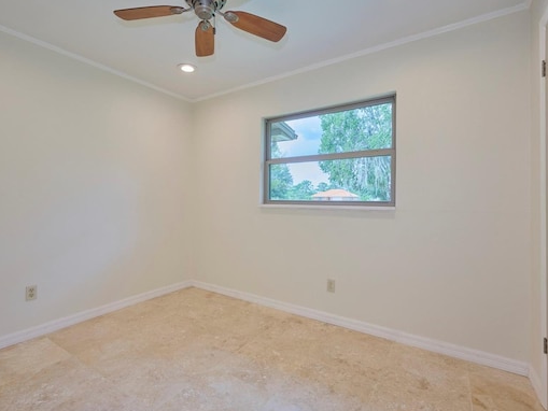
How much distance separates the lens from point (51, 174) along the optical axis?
241 cm

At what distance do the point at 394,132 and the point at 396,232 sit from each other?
838 mm

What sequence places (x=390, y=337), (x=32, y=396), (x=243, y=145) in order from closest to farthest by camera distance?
(x=32, y=396)
(x=390, y=337)
(x=243, y=145)

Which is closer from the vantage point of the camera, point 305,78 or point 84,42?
point 84,42

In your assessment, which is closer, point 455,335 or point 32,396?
point 32,396

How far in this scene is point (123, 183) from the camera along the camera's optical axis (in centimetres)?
299

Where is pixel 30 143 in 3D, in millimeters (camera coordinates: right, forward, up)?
(-2021, 2281, 515)

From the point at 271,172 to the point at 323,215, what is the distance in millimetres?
840

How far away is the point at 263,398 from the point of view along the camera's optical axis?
170 cm

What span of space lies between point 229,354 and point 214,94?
2.84 meters

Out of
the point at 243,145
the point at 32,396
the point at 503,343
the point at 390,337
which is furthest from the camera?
the point at 243,145

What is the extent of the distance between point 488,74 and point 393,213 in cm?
116

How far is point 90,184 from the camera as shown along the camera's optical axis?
271cm

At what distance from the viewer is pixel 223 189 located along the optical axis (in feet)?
11.4

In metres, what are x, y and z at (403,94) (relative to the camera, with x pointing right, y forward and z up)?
(1.04, 2.41, 0.91)

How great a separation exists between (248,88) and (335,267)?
2.15 m

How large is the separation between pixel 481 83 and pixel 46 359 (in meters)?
3.67

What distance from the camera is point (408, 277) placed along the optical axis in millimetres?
2410

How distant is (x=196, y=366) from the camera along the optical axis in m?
1.99

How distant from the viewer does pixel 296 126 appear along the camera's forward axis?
3.10m

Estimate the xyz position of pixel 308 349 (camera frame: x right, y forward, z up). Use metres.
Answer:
(0.26, 2.28, -1.11)

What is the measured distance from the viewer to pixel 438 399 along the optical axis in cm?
176
